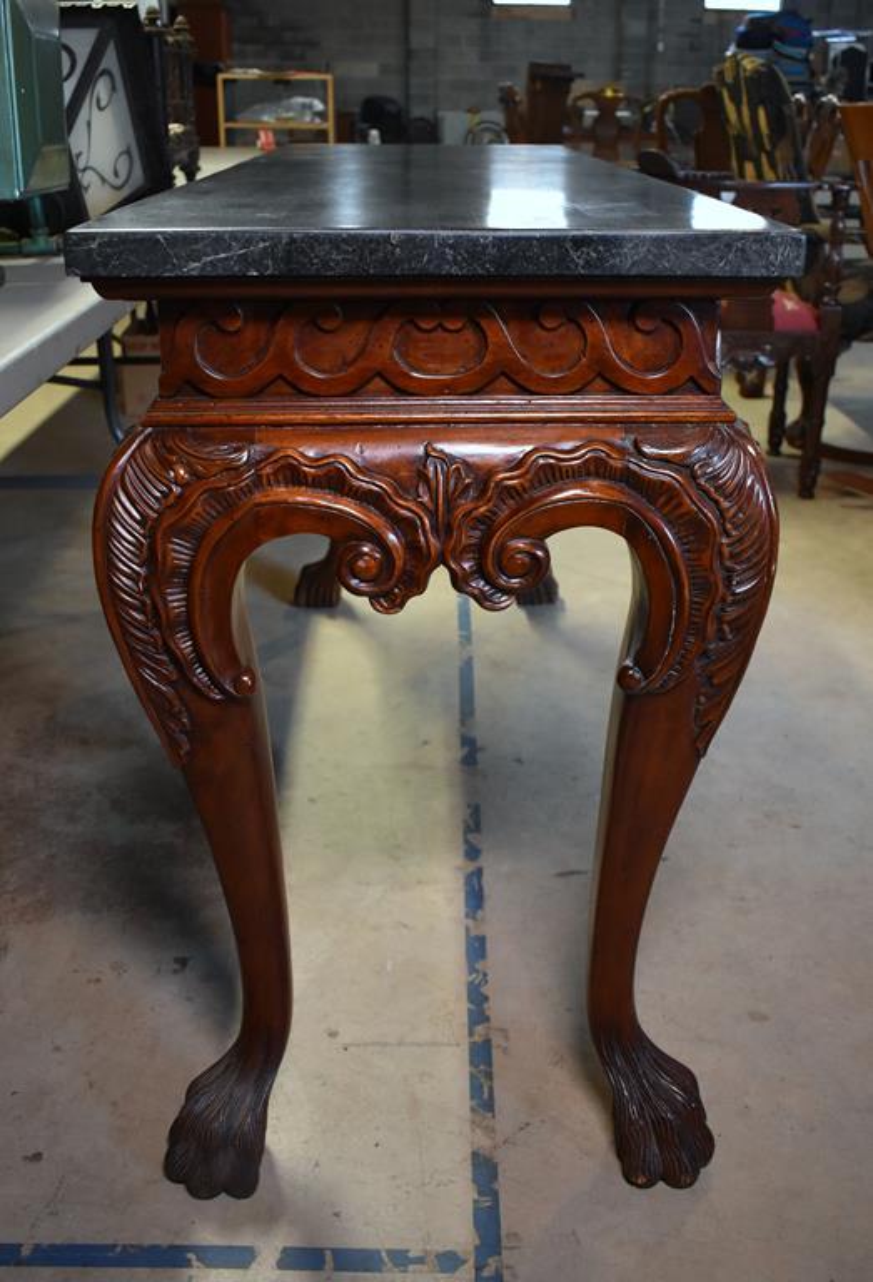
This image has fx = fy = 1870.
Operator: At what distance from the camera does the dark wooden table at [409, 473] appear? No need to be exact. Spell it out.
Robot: One hundred thirty-five centimetres.
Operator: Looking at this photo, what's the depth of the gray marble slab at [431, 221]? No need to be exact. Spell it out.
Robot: One hundred thirty-one centimetres.
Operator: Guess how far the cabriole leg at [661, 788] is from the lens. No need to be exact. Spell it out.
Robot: One hundred forty-nine centimetres.
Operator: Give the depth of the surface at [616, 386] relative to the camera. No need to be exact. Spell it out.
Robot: One hundred thirty-four centimetres.
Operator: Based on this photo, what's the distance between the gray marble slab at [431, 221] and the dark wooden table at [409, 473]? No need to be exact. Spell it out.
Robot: Eighteen centimetres.
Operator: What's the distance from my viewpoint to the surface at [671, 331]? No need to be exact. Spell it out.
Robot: One hundred thirty-three centimetres.
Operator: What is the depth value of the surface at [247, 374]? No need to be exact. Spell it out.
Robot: One hundred thirty-two centimetres.
